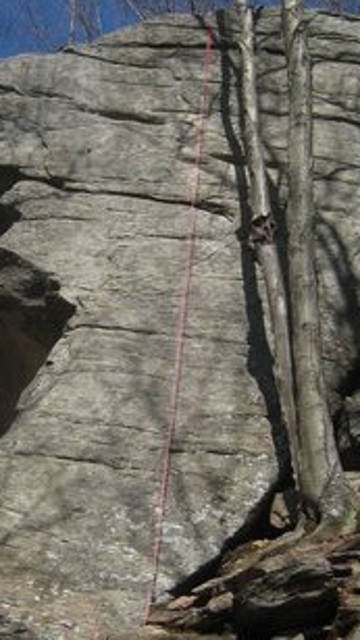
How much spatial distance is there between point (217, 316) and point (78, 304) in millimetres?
1046

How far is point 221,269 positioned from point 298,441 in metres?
1.85

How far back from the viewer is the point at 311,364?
25.7 feet

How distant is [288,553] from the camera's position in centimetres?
694

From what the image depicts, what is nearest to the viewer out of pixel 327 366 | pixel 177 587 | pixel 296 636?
pixel 296 636

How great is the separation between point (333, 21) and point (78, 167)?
2.58 meters

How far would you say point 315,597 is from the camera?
18.4ft

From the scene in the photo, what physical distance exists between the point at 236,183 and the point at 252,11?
1787 mm

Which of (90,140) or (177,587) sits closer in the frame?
(177,587)

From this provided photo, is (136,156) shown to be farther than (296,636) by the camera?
Yes

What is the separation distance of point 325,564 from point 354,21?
5867 mm

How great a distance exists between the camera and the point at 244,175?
9518 millimetres

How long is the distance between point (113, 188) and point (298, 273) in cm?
203

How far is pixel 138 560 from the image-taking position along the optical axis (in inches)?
297

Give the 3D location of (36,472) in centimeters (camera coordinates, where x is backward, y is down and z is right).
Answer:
(-799, 103, -97)

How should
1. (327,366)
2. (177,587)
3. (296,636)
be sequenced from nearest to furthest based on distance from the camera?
1. (296,636)
2. (177,587)
3. (327,366)

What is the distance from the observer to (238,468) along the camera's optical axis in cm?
804

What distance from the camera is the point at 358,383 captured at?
8906mm

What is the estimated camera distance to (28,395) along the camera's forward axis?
28.5ft

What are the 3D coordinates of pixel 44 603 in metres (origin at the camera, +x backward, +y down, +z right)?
(-7.23, 1.74, -0.83)

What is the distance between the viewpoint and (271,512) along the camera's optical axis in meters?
7.96

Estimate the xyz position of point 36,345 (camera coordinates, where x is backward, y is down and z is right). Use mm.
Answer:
(-9465, 208, -1145)
